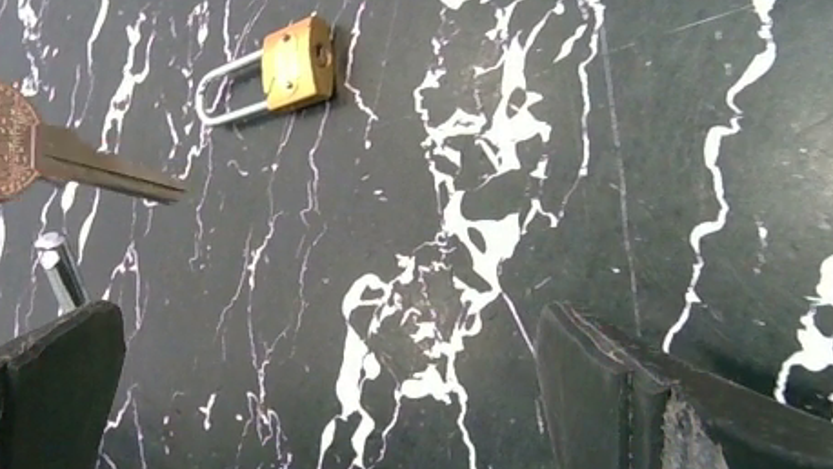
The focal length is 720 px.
> From the camera's view, can you rule out the padlock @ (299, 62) being to the right of the small key @ (20, 149)?
no
> Suppose someone at the camera is told the padlock is leftward of the small key @ (20, 149). Were they told the truth?
no
> Suppose a leash fixed at the camera lets a toy go as far as the small key @ (20, 149) at most. Could the toy get to the padlock?
no
